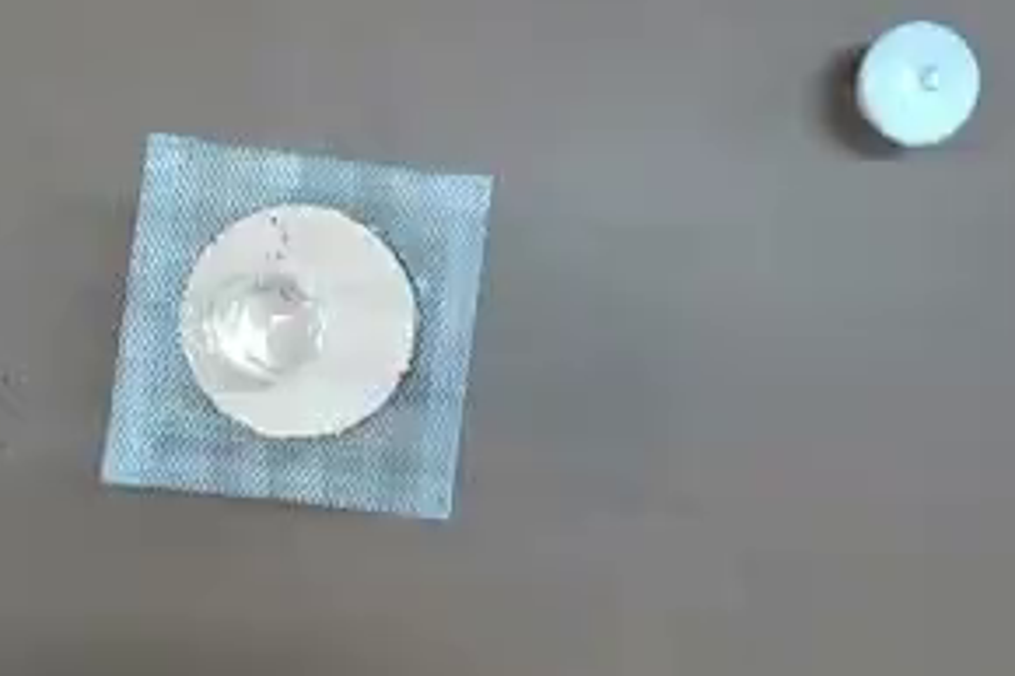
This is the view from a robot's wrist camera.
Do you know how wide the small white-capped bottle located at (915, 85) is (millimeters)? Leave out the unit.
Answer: 52
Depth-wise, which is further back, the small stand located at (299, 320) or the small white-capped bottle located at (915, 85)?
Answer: small white-capped bottle
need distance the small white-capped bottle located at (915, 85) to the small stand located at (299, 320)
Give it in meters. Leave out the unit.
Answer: 0.292
